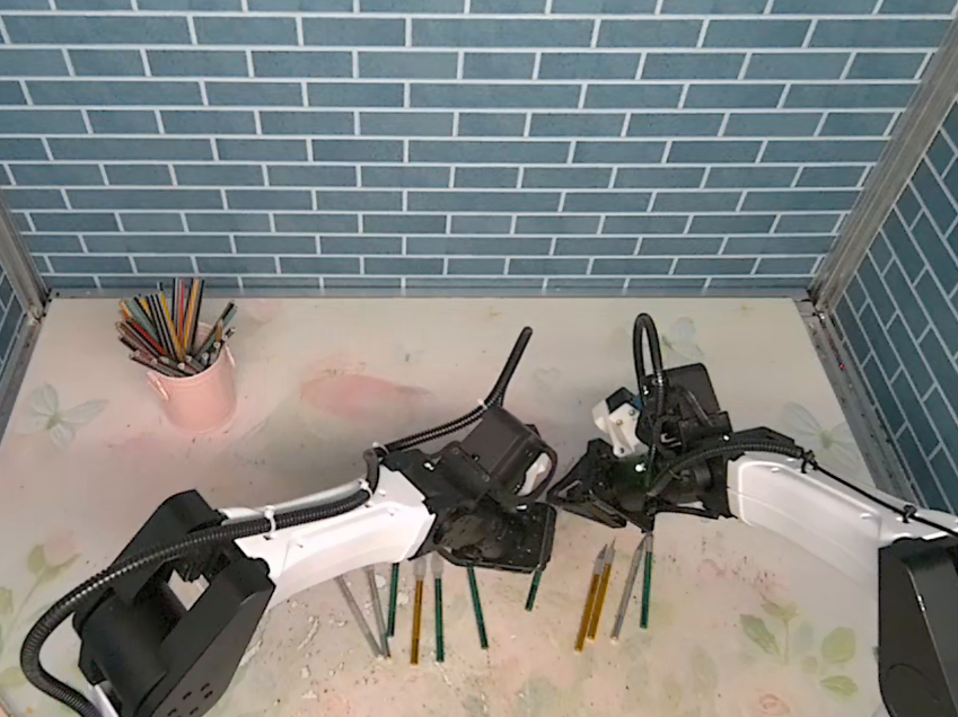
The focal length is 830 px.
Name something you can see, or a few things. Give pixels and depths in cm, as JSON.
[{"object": "silver carving knife capped", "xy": [629, 596], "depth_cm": 93.3}, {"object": "coloured pencils bundle", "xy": [160, 329], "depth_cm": 100.3}, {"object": "pink metal pencil cup", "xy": [207, 401], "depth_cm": 103.4}, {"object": "silver carving knife", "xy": [369, 609], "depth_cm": 92.4}]
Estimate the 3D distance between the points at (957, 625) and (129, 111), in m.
0.98
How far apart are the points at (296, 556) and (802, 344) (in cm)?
93.8
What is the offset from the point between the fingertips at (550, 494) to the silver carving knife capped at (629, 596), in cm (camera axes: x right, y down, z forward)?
8.9, 11.6, 0.1
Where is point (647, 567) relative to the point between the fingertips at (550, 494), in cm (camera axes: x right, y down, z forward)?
11.7, 8.9, 2.7
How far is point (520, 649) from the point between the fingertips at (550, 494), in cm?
17.1
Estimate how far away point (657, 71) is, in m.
1.00
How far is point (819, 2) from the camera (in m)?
0.93
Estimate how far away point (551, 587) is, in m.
0.94
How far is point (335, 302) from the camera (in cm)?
123.4
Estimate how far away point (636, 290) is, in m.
1.27
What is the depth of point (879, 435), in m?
1.14
